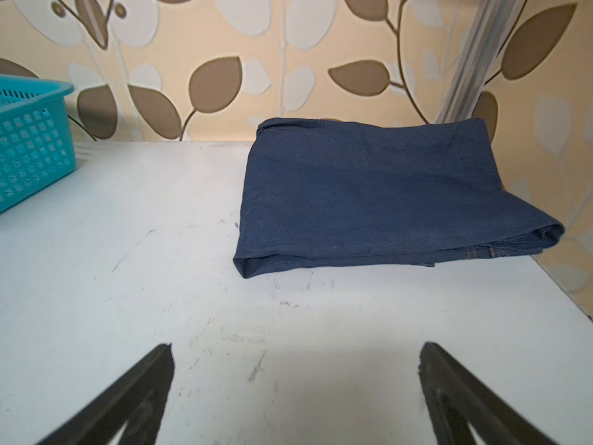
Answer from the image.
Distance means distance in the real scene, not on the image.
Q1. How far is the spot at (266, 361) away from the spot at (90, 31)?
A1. ~513 mm.

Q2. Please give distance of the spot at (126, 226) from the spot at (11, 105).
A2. ~166 mm.

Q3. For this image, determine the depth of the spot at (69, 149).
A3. ~344 mm.

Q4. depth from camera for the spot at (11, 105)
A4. ~264 mm.

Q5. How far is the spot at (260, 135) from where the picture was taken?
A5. ~360 mm.

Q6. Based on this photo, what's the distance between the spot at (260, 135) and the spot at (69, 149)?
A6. ~267 mm.

